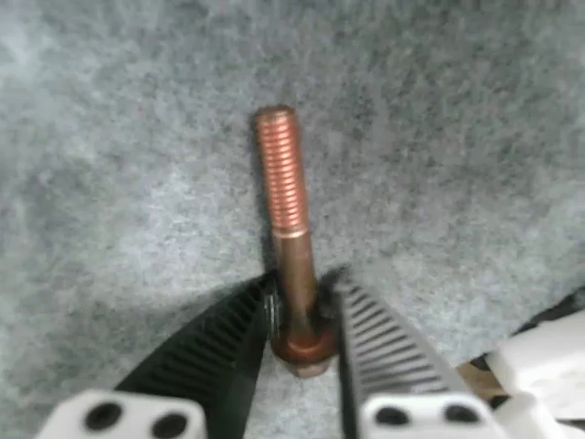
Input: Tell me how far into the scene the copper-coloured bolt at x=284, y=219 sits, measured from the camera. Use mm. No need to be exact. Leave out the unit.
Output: 97
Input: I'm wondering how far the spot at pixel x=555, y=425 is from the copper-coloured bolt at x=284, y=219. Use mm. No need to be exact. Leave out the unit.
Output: 100
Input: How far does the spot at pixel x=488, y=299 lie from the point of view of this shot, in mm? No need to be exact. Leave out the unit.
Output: 127
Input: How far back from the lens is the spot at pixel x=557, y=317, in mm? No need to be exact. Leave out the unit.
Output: 132
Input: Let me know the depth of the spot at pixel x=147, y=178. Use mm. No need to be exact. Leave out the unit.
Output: 96
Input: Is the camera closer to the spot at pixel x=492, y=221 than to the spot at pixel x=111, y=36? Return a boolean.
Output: False
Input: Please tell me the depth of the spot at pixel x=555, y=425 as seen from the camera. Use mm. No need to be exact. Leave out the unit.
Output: 118
